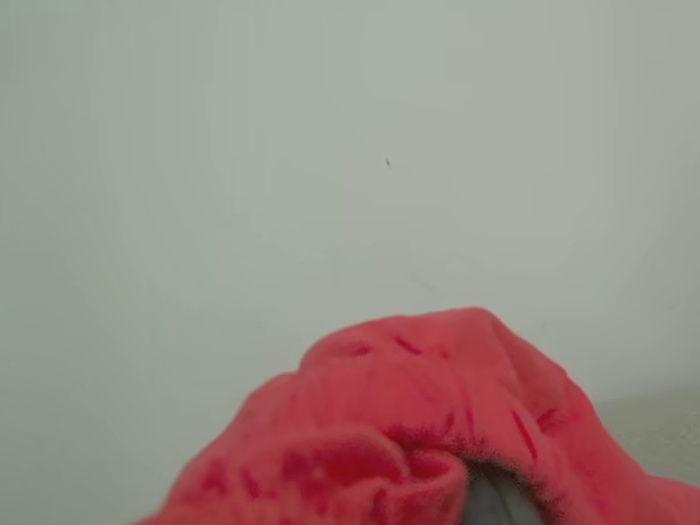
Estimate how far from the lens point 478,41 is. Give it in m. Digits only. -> 0.663
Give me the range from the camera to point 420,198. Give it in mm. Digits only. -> 707
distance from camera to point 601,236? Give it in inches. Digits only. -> 27.3
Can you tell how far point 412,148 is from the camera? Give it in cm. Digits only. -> 69.6
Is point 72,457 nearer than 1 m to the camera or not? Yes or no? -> Yes.
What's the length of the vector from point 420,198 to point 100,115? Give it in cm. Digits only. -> 38.7
